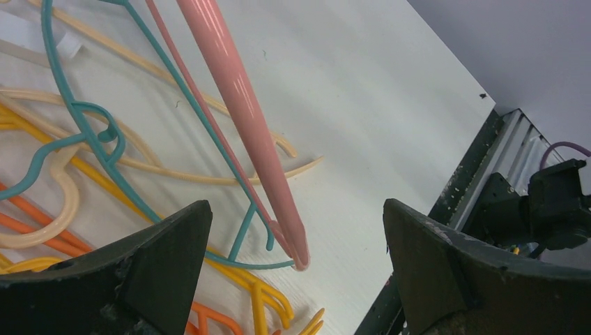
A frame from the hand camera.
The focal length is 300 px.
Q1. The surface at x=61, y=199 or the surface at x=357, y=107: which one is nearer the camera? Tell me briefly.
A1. The surface at x=61, y=199 is in front.

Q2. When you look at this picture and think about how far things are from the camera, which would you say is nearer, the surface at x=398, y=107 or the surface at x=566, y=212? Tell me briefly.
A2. The surface at x=566, y=212 is closest.

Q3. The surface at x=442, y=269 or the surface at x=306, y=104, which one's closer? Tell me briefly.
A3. It looks like the surface at x=442, y=269 is nearer.

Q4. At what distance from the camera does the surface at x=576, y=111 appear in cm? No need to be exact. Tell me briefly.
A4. I'd say 56cm.

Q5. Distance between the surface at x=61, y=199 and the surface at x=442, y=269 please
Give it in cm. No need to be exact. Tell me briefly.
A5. I get 29cm.

